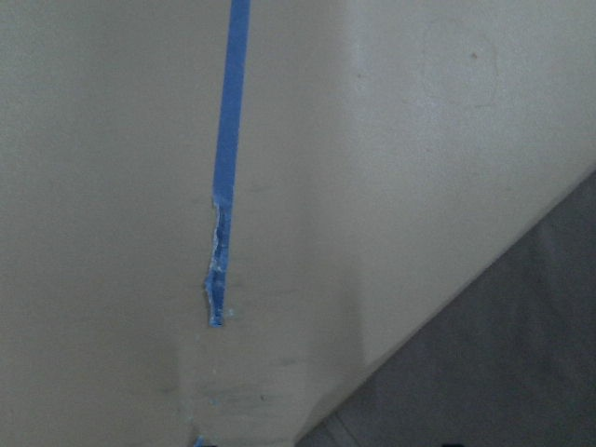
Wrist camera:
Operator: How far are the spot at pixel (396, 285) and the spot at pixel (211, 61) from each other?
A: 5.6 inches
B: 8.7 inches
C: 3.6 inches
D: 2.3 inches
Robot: A
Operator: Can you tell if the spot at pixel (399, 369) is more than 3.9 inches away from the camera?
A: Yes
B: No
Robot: A
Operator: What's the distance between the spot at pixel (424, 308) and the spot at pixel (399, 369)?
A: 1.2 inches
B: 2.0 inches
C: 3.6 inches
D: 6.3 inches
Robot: A
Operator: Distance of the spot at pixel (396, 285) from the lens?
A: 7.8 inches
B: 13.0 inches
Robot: A
